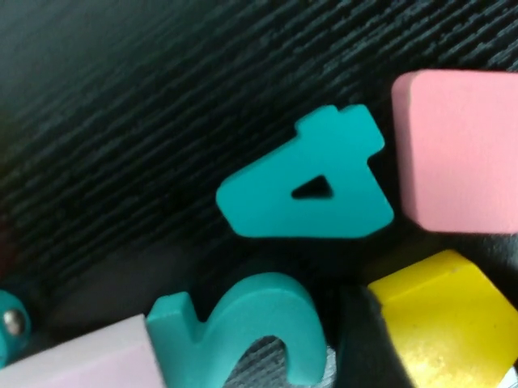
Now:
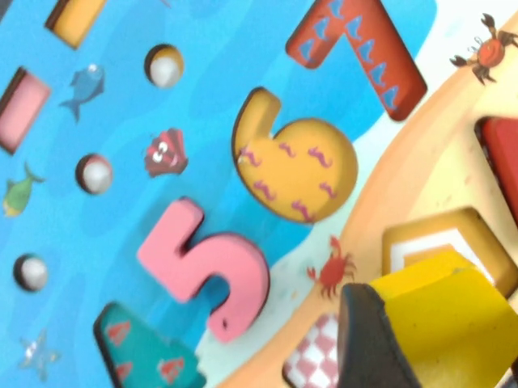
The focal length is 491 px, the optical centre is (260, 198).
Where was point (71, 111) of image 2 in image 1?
out of view
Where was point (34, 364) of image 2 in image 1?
out of view
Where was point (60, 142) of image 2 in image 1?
out of view
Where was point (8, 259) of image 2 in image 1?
out of view
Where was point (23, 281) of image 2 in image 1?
out of view
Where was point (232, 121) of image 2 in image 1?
out of view
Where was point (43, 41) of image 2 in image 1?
out of view
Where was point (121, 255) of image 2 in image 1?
out of view
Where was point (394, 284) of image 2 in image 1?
moved
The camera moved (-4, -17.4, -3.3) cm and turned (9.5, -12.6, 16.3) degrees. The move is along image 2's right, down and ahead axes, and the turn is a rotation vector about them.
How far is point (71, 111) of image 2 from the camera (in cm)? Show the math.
Same point in image 1: out of view, so can't triangulate
Depth by eye ≈ 15.3 cm
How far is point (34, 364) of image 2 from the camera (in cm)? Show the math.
Same point in image 1: out of view, so can't triangulate
Depth by eye ≈ 15.8 cm
